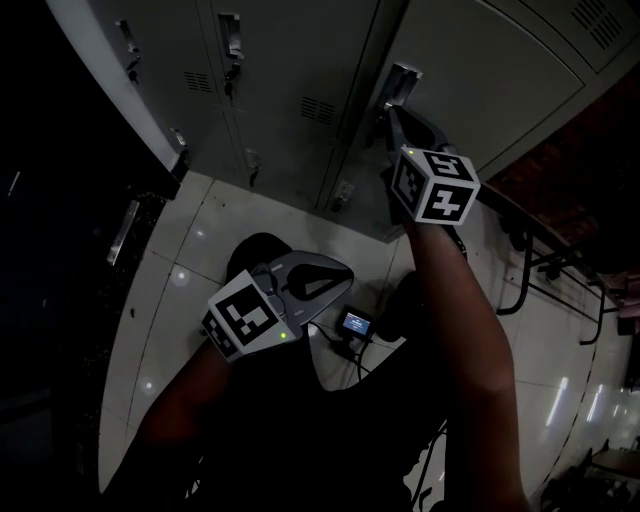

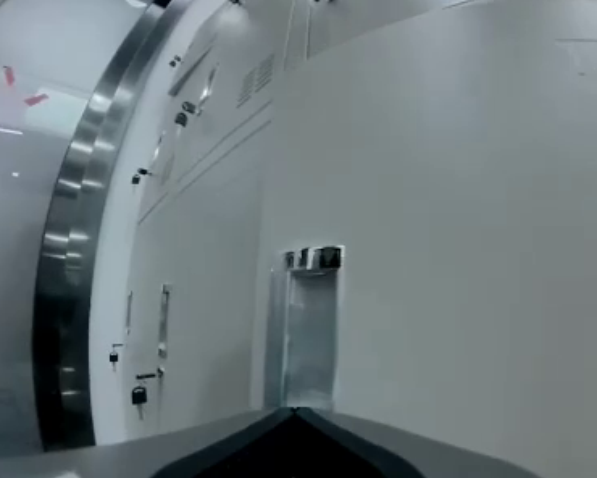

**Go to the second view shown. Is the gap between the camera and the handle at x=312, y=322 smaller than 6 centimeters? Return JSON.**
{"value": false}

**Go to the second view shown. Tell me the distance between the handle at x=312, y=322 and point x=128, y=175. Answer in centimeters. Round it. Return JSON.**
{"value_cm": 72}

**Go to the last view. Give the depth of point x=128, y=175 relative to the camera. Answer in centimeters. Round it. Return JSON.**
{"value_cm": 62}

